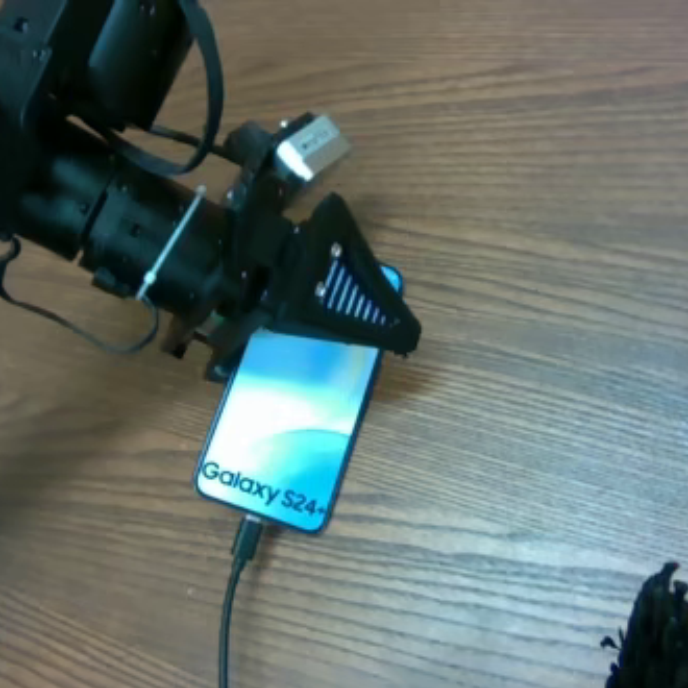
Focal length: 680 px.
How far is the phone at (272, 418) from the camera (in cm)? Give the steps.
Actual size ≈ 7.5 cm
Opposite edges: (222, 402), (353, 444)
Size in pixels = √((353 - 222)² + (444 - 402)²) = 138 px
Distance = focal length × actual size / size in pixels = 680 × 7.5 / 138 = 37.0 cm
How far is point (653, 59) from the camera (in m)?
0.40
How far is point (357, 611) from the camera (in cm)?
34.5
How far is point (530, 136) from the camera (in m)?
0.41
